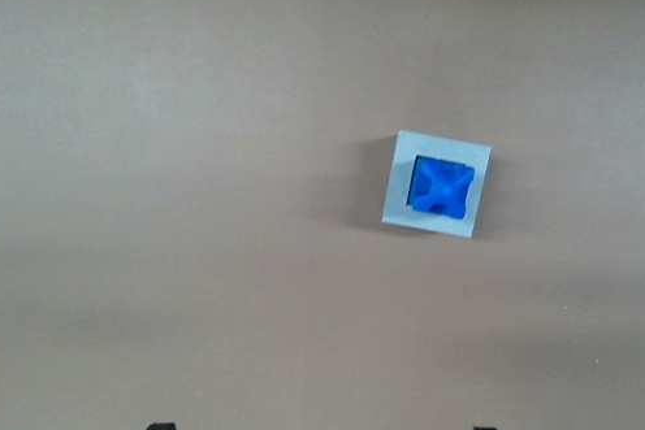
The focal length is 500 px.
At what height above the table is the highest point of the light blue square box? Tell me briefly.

Its top is 7.8 cm up.

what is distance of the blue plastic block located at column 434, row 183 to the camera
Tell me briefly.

Depth: 47.3 cm.

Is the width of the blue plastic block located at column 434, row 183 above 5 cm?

yes

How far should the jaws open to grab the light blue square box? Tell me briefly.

8.9 cm wide.

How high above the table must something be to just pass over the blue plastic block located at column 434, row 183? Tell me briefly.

It reaches 9.3 cm.

